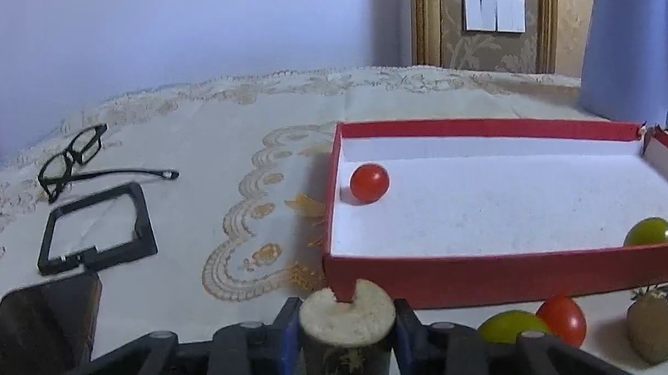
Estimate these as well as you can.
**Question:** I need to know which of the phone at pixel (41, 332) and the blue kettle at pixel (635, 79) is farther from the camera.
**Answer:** blue kettle

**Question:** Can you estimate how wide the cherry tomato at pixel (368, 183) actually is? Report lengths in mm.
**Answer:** 28

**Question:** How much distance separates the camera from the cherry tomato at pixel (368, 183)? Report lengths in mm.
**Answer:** 279

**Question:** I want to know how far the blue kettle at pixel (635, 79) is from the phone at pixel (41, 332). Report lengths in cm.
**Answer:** 62.8

